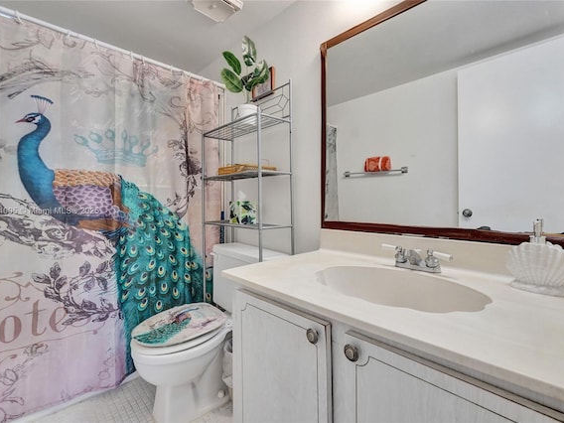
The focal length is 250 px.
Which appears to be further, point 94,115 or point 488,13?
point 94,115

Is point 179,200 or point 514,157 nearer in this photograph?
point 514,157

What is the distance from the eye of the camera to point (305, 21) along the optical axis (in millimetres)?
1379

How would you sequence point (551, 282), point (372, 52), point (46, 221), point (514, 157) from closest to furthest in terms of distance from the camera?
point (551, 282) → point (514, 157) → point (372, 52) → point (46, 221)

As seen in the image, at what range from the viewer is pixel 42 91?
1328 mm

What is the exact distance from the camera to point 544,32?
28.6 inches

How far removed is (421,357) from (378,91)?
3.34 feet

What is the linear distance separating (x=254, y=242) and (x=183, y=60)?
1.58 m

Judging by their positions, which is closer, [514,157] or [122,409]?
[514,157]

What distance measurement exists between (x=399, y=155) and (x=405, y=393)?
2.72 ft

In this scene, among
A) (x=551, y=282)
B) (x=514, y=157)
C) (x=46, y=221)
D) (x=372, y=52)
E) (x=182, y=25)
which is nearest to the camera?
(x=551, y=282)

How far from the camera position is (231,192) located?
192cm

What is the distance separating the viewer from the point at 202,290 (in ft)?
5.98

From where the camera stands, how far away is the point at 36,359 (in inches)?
51.4

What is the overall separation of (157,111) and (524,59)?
1797mm

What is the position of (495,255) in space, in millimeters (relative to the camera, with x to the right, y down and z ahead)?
(673, 139, 778)

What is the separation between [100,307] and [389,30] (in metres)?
2.00

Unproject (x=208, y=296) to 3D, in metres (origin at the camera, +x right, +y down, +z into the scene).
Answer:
(-0.52, 0.60, 1.82)

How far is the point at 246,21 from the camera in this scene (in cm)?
160

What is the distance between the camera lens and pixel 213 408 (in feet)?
4.42

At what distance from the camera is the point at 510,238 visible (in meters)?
0.77

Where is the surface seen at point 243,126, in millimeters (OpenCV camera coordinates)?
(-232, -523, 1578)

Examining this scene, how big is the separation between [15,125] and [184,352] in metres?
1.34
